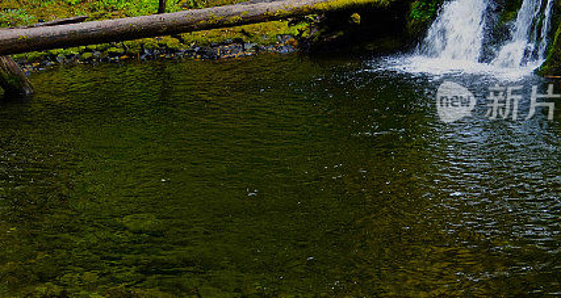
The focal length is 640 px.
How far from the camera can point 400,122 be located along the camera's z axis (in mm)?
8814

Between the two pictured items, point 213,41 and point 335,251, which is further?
point 213,41

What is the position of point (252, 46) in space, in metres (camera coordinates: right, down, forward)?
(-0.67, -2.45, 15.10)

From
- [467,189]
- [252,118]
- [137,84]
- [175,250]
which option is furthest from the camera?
[137,84]

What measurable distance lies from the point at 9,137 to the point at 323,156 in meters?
4.30

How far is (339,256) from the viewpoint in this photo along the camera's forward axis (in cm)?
516

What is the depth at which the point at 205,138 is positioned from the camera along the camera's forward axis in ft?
26.9

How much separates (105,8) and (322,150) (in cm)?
1050

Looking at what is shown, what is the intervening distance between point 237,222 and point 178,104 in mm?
4686

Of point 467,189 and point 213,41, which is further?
point 213,41

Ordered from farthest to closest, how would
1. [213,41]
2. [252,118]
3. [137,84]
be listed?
[213,41], [137,84], [252,118]

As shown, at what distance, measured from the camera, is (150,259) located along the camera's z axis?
506 centimetres

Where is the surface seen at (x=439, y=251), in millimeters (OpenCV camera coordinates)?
(1222, 790, 5232)

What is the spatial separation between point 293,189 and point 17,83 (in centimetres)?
632

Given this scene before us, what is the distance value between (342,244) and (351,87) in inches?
236

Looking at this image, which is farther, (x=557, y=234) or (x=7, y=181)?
(x=7, y=181)

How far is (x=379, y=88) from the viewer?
10894 millimetres

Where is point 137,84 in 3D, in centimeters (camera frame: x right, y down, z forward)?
(-269, -120, 1169)

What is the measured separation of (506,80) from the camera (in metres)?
11.3

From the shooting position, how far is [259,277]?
15.8 ft

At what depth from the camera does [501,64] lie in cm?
1253

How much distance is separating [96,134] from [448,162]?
4544mm

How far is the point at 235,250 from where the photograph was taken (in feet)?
17.2
